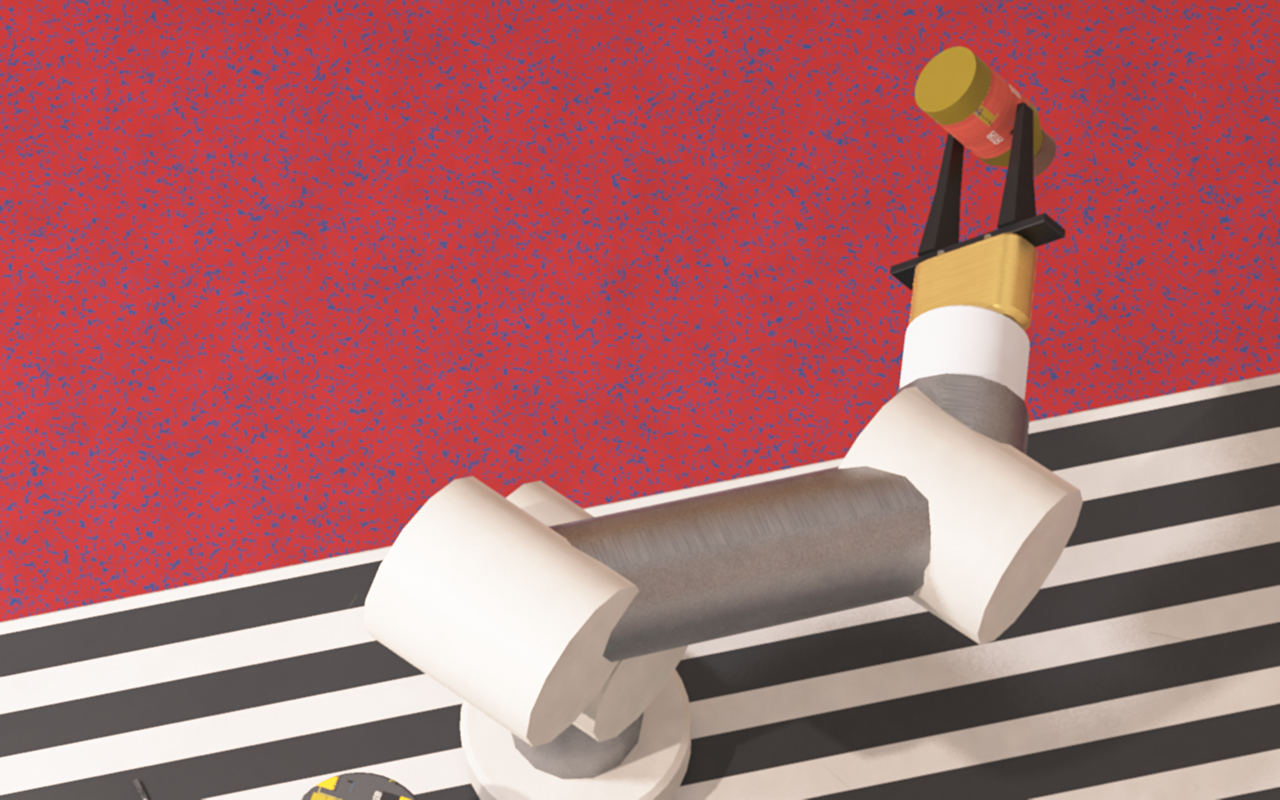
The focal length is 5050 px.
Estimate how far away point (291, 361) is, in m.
4.094
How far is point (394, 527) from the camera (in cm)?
402.0
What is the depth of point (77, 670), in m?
3.024
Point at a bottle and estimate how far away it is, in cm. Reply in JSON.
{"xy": [978, 108], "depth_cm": 296.9}
